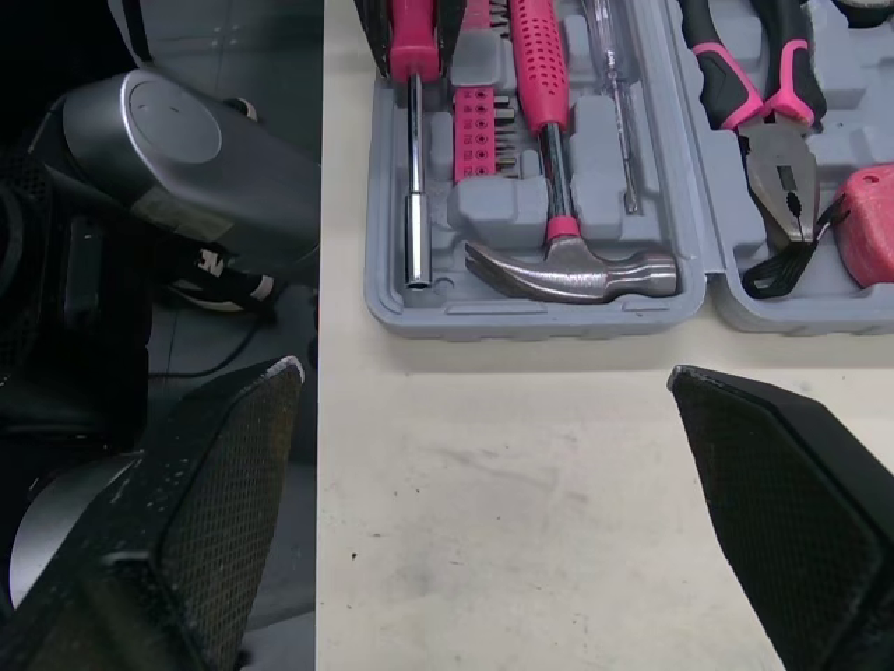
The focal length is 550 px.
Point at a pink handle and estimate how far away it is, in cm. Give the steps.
Position in the image: (541, 70)
Endpoints: (517, 68), (564, 62)
Apparent size = sqrt((564 - 517)^2 + (68 - 62)^2) = 47 px
Actual size ≈ 2.0 cm
Distance = focal length * actual size / apparent size = 550 * 2.0 / 47 = 23.4 cm
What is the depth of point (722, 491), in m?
0.085
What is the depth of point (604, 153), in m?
0.211
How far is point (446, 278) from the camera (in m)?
0.203
